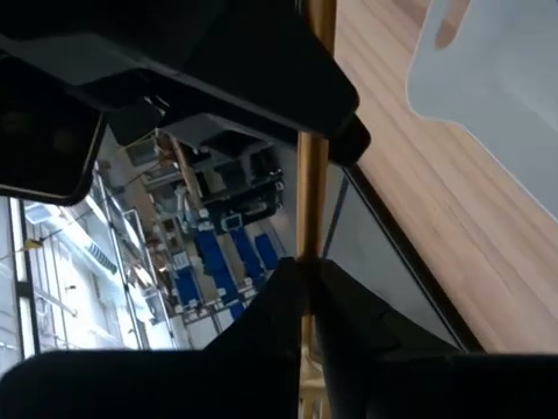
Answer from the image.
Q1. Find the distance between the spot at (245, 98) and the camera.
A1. 8.1 cm

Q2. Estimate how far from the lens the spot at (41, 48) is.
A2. 8.6 cm

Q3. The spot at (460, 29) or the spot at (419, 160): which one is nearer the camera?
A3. the spot at (460, 29)

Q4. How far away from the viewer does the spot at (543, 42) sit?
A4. 25.3 cm

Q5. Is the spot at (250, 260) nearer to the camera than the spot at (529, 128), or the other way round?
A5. the spot at (529, 128)

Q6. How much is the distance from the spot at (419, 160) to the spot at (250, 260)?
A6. 454.5 cm

